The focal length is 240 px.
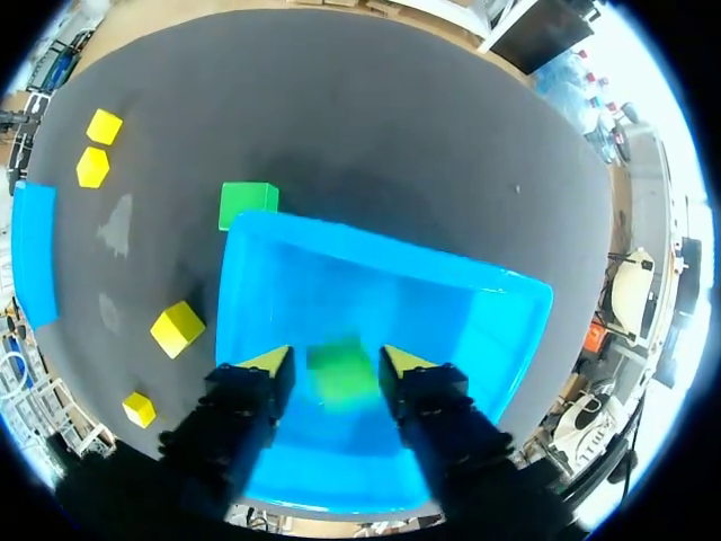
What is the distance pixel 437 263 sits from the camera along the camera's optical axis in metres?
0.089

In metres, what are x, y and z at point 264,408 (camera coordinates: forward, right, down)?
(0.069, -0.028, 0.051)

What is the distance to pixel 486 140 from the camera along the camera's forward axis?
151 millimetres

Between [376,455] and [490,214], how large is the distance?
0.833ft

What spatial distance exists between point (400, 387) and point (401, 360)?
1.8 cm

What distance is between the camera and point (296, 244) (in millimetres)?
88

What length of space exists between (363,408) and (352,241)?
16.0 centimetres

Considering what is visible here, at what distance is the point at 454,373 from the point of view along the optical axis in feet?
0.256

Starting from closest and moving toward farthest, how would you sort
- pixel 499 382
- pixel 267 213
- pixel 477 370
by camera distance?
pixel 267 213 < pixel 499 382 < pixel 477 370

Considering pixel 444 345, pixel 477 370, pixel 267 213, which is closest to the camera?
pixel 267 213

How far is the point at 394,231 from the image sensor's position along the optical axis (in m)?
0.160

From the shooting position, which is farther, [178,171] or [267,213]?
[178,171]

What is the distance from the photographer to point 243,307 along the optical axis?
0.100 m

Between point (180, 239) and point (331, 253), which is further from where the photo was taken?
point (180, 239)

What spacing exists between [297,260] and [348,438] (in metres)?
0.174

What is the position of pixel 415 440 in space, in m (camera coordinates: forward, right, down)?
(0.059, 0.022, 0.057)

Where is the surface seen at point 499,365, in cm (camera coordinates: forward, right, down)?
(11.8, 9.8, 6.5)

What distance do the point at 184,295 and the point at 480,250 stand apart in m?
0.240

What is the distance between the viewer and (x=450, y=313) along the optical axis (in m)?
0.164

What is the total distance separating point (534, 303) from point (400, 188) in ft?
0.378

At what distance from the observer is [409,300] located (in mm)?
162

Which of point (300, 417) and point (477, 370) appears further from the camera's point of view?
point (300, 417)

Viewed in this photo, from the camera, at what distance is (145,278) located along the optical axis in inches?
6.28
